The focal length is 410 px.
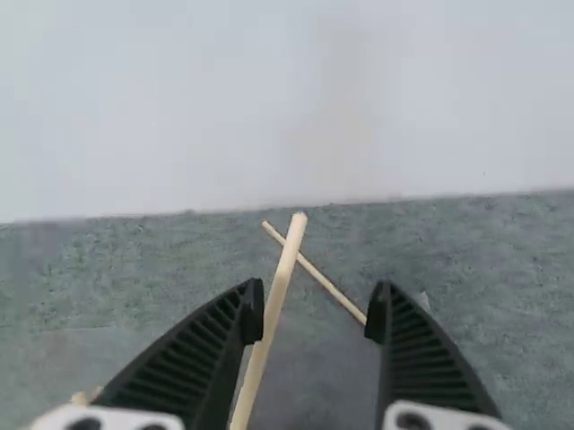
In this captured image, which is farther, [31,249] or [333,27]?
[31,249]

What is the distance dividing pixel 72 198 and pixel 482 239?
39.1cm

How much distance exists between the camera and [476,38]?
298mm

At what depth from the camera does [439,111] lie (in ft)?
1.153

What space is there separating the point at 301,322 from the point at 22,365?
219 mm

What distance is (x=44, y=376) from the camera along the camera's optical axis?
310 millimetres

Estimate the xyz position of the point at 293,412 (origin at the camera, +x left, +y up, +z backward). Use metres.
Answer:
(-0.008, -0.145, -0.296)

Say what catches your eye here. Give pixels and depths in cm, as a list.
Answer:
- white wall (288,90): 32.2 cm
- flat-lying chopstick (330,287): 35.1 cm

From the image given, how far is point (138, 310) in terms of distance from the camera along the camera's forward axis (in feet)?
1.110

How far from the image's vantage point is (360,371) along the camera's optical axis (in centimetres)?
31.3

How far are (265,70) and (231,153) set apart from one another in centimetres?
9.2

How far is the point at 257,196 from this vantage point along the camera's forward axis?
0.407 meters

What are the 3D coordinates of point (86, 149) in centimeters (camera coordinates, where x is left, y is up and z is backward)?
(17.2, 5.5, -35.9)

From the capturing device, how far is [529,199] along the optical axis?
407mm

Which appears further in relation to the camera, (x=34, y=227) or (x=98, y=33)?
(x=34, y=227)

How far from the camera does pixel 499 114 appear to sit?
356 mm

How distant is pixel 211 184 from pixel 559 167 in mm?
345
